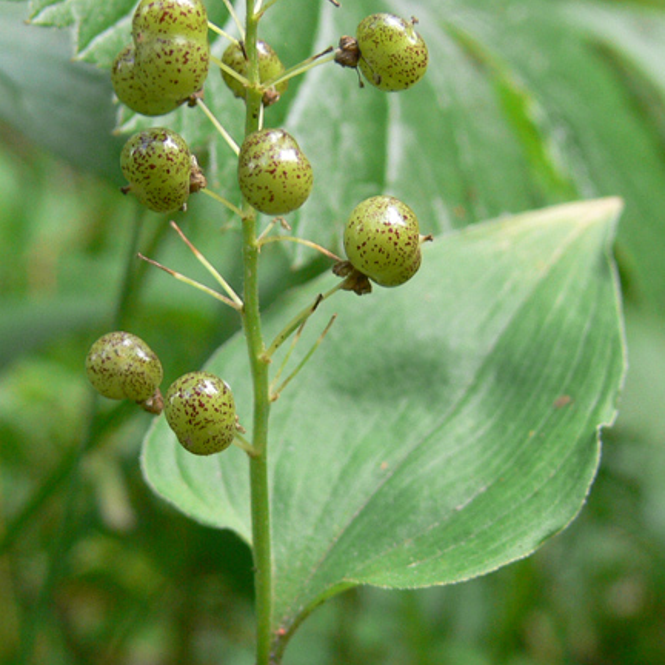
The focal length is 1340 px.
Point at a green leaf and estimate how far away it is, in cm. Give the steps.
Location: (430, 413)
Endpoints: (245, 538), (614, 279)
Size in pixels = √((614 - 245)² + (538 - 279)²) = 451 px
Actual size ≈ 3.4 cm
Distance from the camera = focal length × actual size / size in pixels = 1340 × 3.4 / 451 = 10.1 cm
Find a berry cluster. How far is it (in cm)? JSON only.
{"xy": [262, 153], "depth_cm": 8.1}
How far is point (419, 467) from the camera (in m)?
0.10
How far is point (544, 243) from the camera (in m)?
0.11
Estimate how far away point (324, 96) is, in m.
0.12
